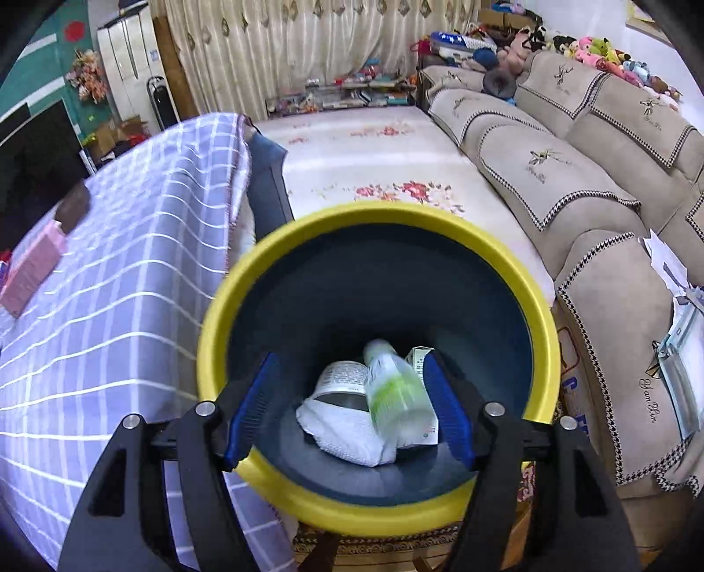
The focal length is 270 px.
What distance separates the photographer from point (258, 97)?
202.3 cm

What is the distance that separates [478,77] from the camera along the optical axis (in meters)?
1.284

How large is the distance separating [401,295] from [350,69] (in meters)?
2.645

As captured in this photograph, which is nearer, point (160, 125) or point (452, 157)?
point (452, 157)

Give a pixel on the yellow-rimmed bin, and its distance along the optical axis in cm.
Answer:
[239,284], 18.4 cm

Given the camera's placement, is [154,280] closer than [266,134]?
Yes

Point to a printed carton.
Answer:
(430, 433)

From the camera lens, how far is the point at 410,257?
240mm

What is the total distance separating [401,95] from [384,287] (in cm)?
230.5

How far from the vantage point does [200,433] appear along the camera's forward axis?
0.059m

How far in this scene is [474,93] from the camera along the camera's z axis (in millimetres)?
1216

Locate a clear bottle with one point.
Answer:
(394, 392)

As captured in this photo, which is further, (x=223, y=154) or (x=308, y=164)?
(x=308, y=164)

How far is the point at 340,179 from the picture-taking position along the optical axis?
1.153 meters

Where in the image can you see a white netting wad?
(348,429)

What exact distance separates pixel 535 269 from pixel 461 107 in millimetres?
1010

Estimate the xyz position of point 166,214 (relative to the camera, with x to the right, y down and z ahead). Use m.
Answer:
(-0.147, -0.059, 0.175)

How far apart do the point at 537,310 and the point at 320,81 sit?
2717mm

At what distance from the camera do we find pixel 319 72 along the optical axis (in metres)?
1.944

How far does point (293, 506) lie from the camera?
0.096 meters

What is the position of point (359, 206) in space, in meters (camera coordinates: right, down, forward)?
(0.008, -0.069, 0.220)
